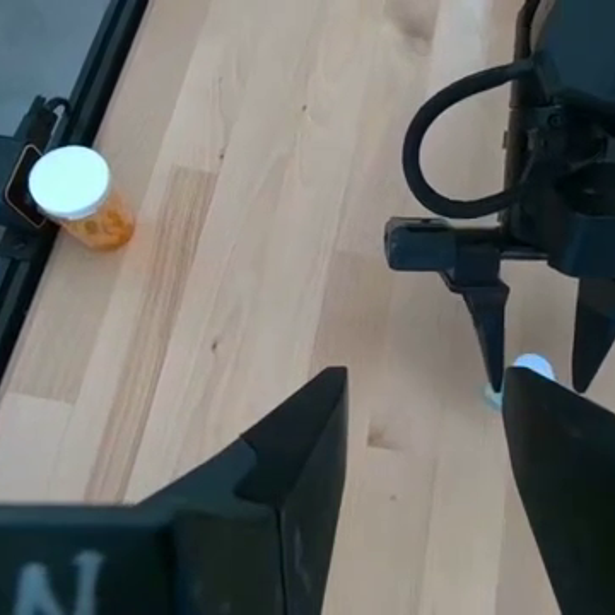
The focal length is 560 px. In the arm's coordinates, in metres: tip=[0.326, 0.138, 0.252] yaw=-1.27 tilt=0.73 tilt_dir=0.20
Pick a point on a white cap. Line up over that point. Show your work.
White cap: at (69, 176)
Spot straight below the gripper: (343, 480)
Gap right in the picture ≈ -0.170 m
Gap up in the picture ≈ 0.166 m
Picture right, in the arm's axes = (cos(yaw), sin(yaw)) = (cos(-1.27), sin(-1.27)) = (0.296, -0.955)
Picture up, in the arm's axes = (-sin(yaw), cos(yaw)) = (0.955, 0.296)
Move = gap right * picture right + gap up * picture up = -0.170 * (0.296, -0.955) + 0.166 * (0.955, 0.296) = (0.108, 0.211) m
Goal = tip + move = (0.326, 0.138) + (0.108, 0.211) = (0.434, 0.349) m
Length of the move = sqrt(0.108^2 + 0.211^2) = 0.237 m
Already lined up (within 0.02 m)? 0.237 >= 0.02, so no
